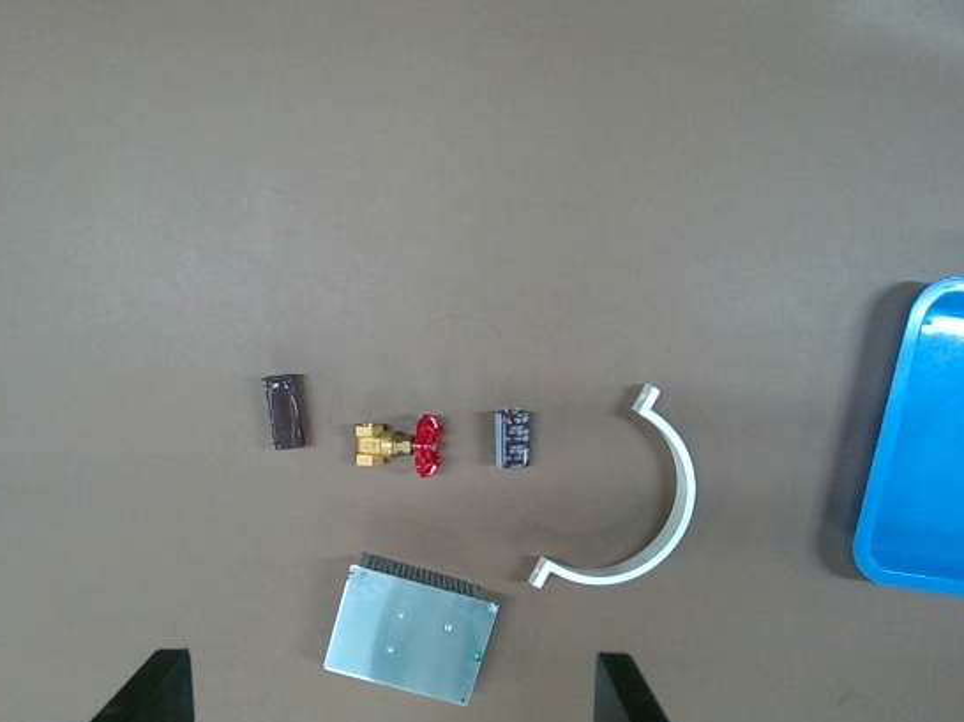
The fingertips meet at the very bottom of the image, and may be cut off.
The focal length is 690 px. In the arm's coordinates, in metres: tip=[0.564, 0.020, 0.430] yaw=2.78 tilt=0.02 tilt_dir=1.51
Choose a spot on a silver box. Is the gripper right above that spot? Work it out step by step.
Silver box: at (414, 627)
Spot straight below the gripper: (421, 457)
Gap right in the picture ≈ -0.009 m
Gap up in the picture ≈ -0.148 m
Picture right, in the arm's axes = (cos(yaw), sin(yaw)) = (cos(2.78), sin(2.78)) = (-0.935, 0.354)
Picture up, in the arm's axes = (-sin(yaw), cos(yaw)) = (-0.354, -0.935)
Move = gap right × picture right + gap up × picture up = -0.009 × (-0.935, 0.354) + (-0.148) × (-0.354, -0.935) = (0.061, 0.135) m
New position = tip + move = (0.564, 0.020) + (0.061, 0.135) = (0.625, 0.155) m
Distance to move = √(0.061² + 0.135²) = 0.148 m
Lined up (within 0.02 m)? 0.148 ≥ 0.02, so no
